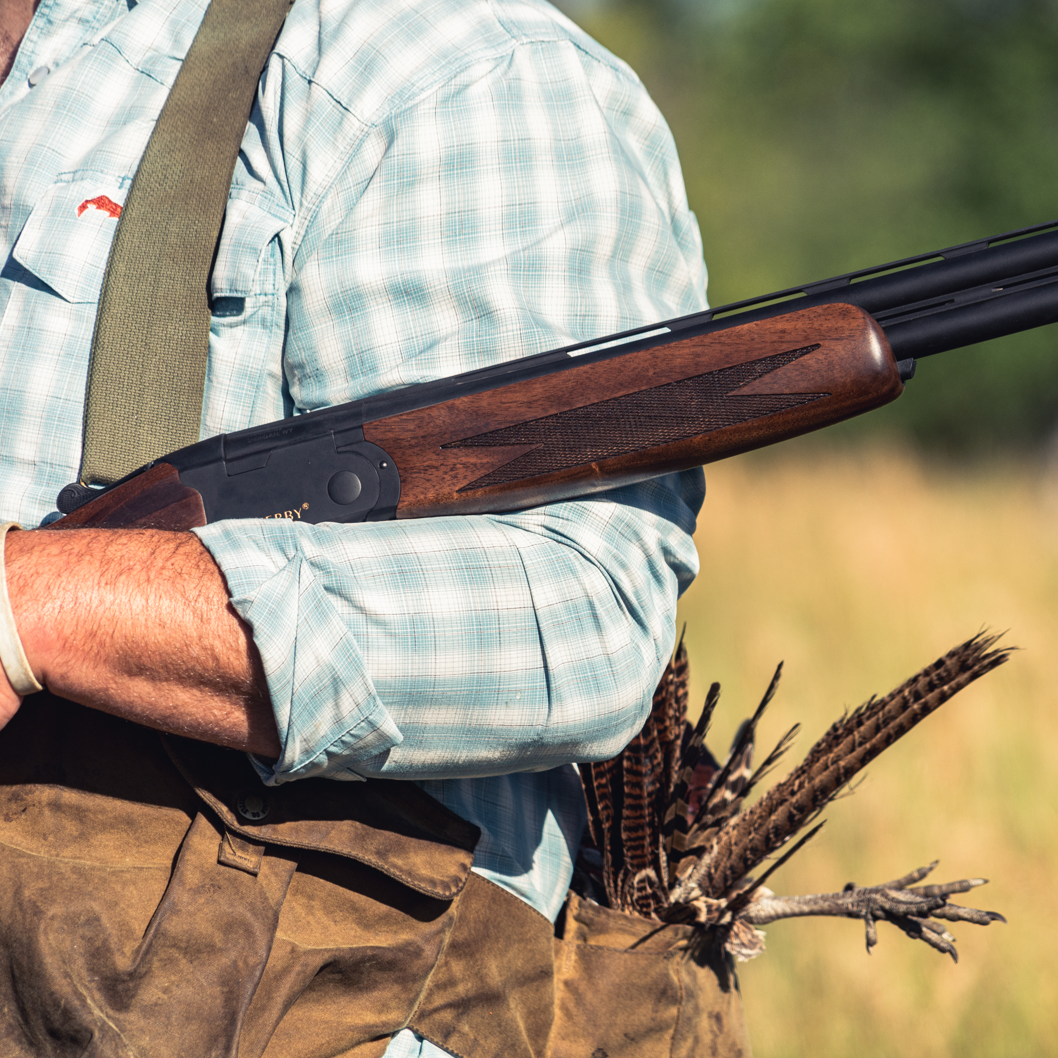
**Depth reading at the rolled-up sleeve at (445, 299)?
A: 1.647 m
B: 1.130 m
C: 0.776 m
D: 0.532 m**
C

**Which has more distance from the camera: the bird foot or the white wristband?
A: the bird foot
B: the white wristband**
A

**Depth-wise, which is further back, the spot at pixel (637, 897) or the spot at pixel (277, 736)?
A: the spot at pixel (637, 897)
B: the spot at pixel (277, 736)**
A

